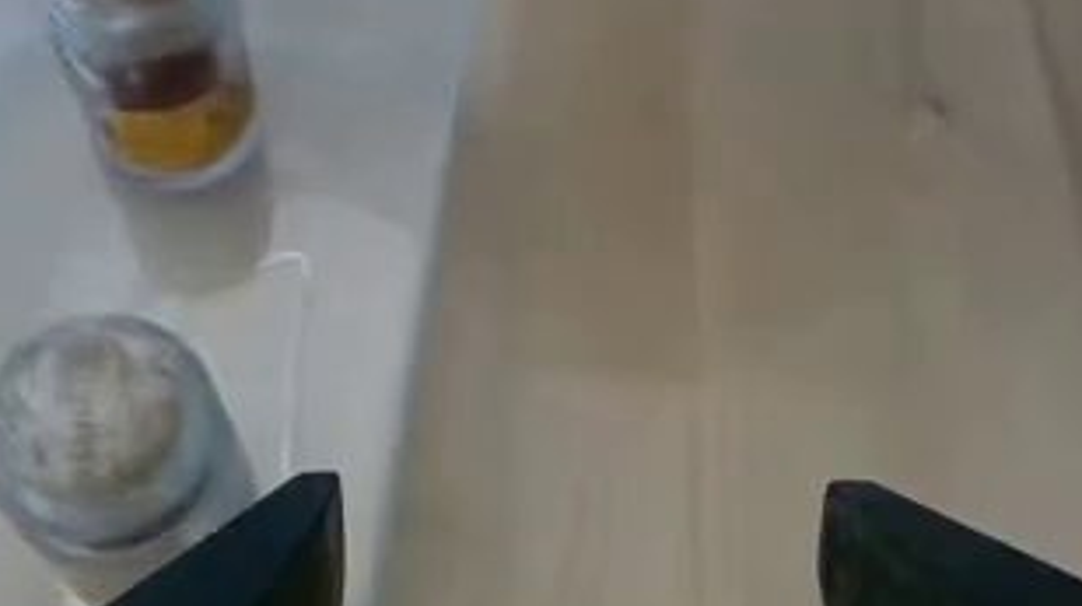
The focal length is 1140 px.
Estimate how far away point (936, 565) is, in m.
0.084
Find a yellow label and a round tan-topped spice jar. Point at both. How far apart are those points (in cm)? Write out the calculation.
Yellow label: at (173, 141), depth ≈ 25.7 cm
Round tan-topped spice jar: at (148, 40), depth ≈ 23.4 cm
Gap in the image plane ≈ 1.7 cm
Depth gap = 25.7 - 23.4 = 2.3 cm
Distance = √(gap in the image plane² + depth gap²) = √(1.7² + 2.3²) = 2.9 cm
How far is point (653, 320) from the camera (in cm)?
25.9
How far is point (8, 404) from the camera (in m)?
0.180
